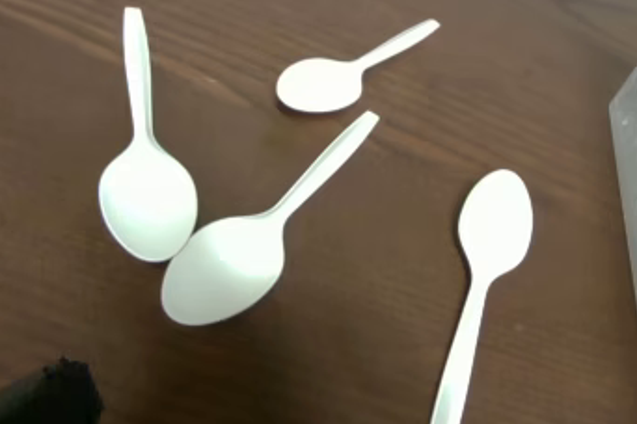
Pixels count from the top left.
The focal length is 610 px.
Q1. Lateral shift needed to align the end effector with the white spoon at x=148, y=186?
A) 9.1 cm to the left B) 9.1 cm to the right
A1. A) 9.1 cm to the left

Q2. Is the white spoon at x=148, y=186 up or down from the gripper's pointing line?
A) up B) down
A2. B) down

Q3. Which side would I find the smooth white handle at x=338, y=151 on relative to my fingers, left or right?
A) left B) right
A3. A) left

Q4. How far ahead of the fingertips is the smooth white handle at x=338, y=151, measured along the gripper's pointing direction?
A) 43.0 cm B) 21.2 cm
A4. B) 21.2 cm

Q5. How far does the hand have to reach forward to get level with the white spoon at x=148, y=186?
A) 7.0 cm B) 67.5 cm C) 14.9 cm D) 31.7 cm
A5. C) 14.9 cm

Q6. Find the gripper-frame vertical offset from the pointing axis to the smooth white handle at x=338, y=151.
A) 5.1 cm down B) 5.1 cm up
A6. A) 5.1 cm down

